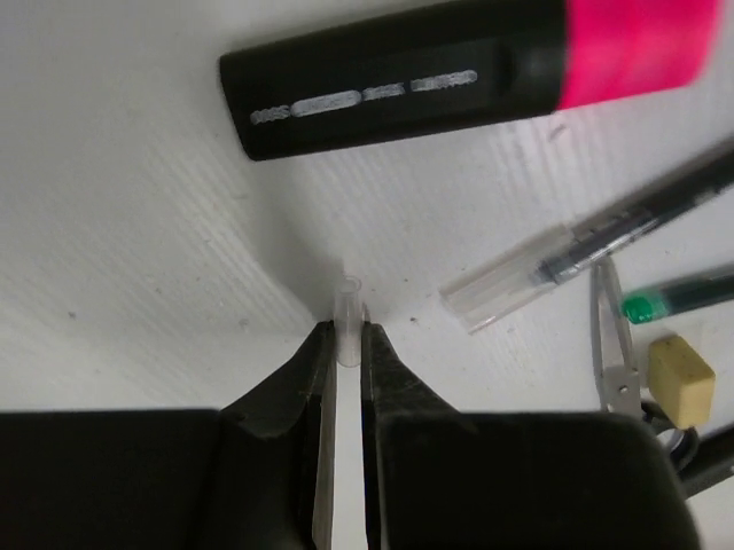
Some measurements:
The actual distance between the small tan eraser at 681,378 and the pink cap at 631,46 is close to 12.7 cm.
The width of the small tan eraser is 3.5 cm.
Of the pink cap and the small tan eraser, the one in front from the camera's view is the pink cap.
